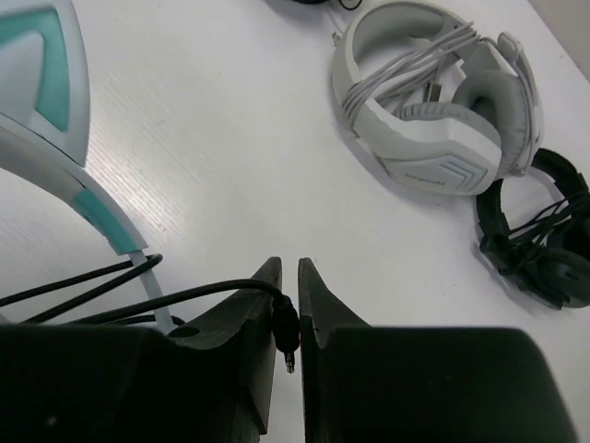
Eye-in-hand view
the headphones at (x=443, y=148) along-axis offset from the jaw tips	16.5 cm
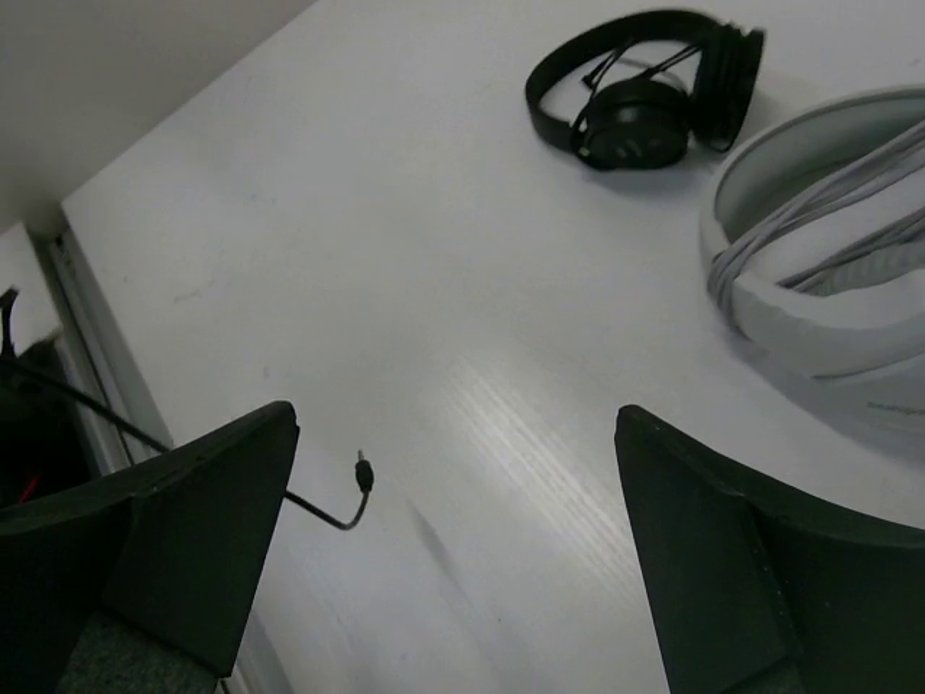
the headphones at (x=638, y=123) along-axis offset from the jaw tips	24.9 cm
